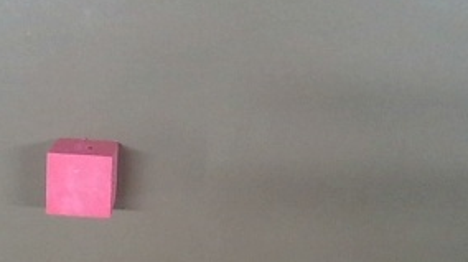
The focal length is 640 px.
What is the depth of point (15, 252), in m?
0.659
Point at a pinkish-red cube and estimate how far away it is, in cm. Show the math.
Position in the image: (83, 165)
Opposite edges: (47, 175), (116, 180)
Span in the image = √((116 - 47)² + (180 - 175)²) = 69 px
Real span ≈ 6.3 cm
Distance = focal length · real span / span in the image = 640 · 6.3 / 69 = 58.4 cm
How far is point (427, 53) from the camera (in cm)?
62.3
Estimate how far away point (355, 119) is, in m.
0.634
